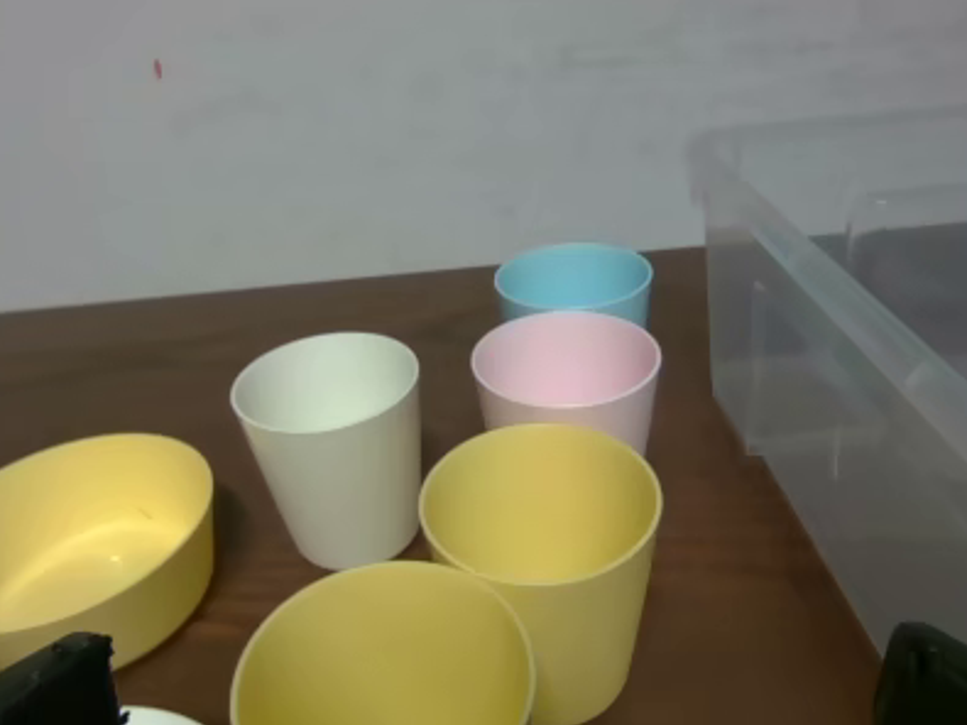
Q: Measure the sideways offset of the yellow cup seen at (542, 493) from the jaws.
A: 2.3 centimetres to the right
Q: Measure the sideways offset of the pink cup seen at (564, 363) from the jaws.
A: 3.7 centimetres to the right
Q: Measure the sideways offset of the bowl seen at (64, 549) from the jaws.
A: 19.5 centimetres to the left
Q: How far away along the pointing direction is the pink cup seen at (564, 363) from the gripper fingertips?
A: About 25.4 centimetres
